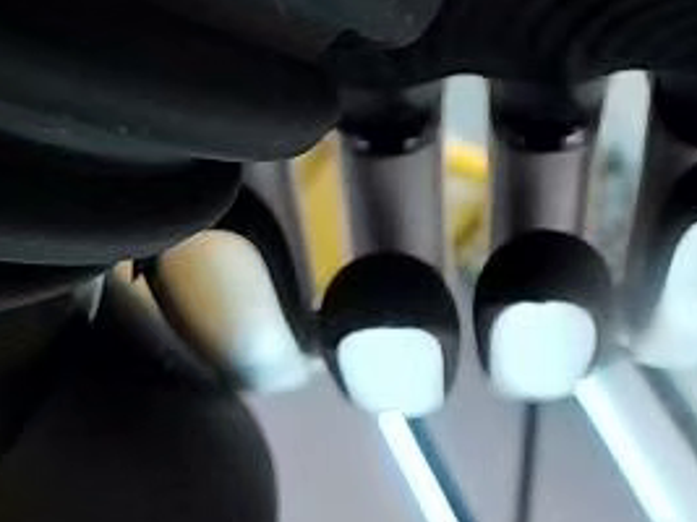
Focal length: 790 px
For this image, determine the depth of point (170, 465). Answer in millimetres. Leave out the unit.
107
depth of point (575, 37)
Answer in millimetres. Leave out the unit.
88
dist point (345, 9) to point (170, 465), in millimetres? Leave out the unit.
67
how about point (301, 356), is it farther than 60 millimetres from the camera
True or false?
true
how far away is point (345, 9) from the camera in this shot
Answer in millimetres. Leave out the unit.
65
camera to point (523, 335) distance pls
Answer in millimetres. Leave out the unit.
109
